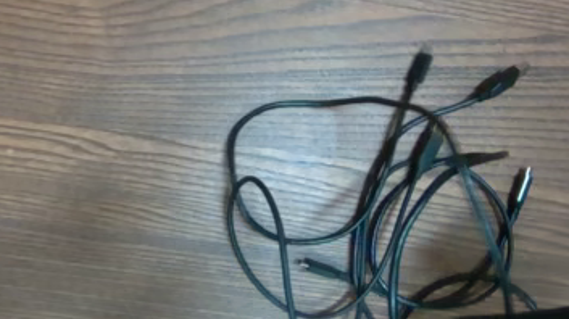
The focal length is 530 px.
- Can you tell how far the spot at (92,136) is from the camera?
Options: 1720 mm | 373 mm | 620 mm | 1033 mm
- 373 mm
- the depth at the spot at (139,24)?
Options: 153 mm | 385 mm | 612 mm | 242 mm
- 385 mm
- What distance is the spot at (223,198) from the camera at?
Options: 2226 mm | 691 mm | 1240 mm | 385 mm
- 385 mm
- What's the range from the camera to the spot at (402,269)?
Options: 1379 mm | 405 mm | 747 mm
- 405 mm
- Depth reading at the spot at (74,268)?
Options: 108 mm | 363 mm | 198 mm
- 363 mm
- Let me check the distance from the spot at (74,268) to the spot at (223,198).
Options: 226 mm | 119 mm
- 119 mm
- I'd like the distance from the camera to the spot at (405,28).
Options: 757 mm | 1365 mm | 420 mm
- 420 mm
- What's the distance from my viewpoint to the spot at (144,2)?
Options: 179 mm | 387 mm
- 387 mm
